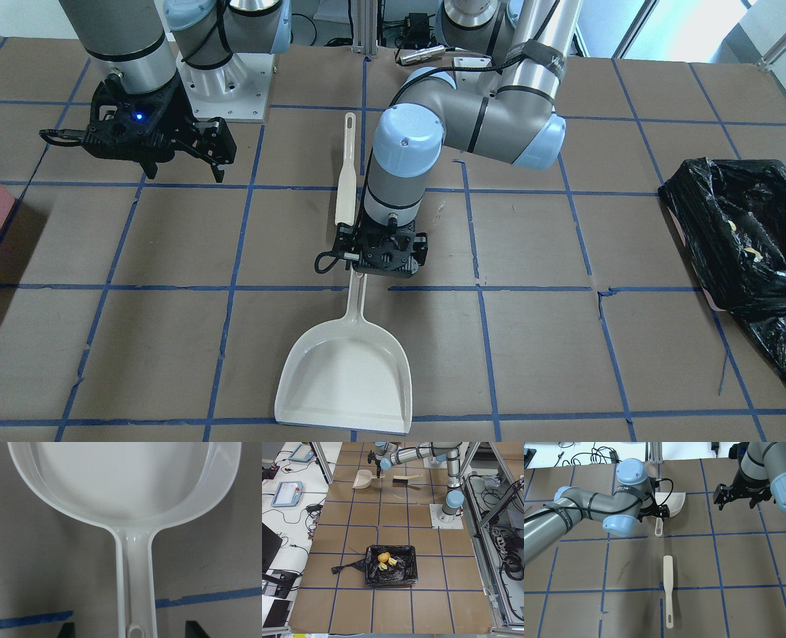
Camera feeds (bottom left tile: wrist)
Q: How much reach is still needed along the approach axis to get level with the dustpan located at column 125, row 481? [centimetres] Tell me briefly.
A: The dustpan located at column 125, row 481: 9.7 centimetres.
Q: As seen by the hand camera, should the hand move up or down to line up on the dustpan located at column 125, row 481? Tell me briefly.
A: Up, in the camera frame.
